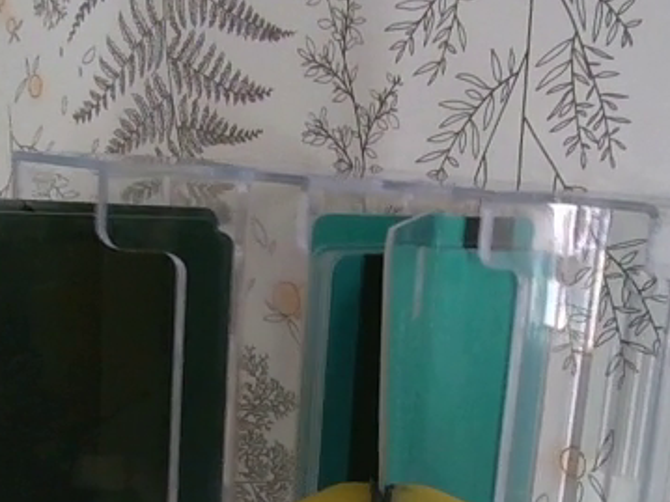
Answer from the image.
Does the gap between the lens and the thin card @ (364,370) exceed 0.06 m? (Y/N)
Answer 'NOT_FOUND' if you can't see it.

Y

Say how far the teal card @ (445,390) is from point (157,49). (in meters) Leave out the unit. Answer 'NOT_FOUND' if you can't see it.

0.170

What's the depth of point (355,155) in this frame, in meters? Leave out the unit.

0.206

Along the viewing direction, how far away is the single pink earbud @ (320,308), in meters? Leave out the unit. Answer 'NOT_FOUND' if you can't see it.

NOT_FOUND

